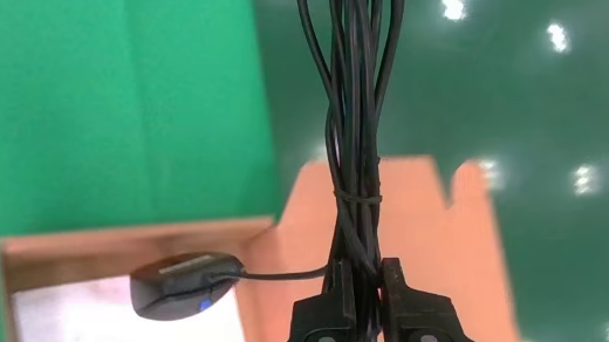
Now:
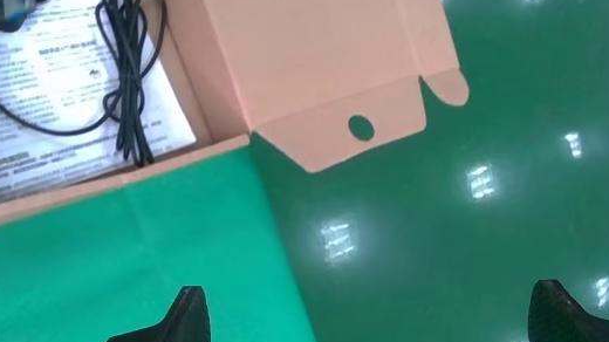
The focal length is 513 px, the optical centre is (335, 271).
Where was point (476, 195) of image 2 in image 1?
out of view
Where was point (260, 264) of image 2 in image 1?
out of view
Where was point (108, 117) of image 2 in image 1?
out of view
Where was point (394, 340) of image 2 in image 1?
out of view
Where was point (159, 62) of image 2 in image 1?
out of view
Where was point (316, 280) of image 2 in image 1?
out of view
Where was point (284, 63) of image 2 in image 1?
out of view
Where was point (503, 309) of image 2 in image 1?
out of view
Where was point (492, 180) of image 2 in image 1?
out of view
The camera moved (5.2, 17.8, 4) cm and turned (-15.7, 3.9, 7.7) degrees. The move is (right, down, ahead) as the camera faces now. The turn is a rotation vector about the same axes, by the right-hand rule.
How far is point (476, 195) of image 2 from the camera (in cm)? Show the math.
Match in image 1: out of view, so can't triangulate
Estimated depth ≈ 60.2 cm
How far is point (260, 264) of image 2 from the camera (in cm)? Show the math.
Match in image 1: out of view, so can't triangulate
Estimated depth ≈ 42.0 cm
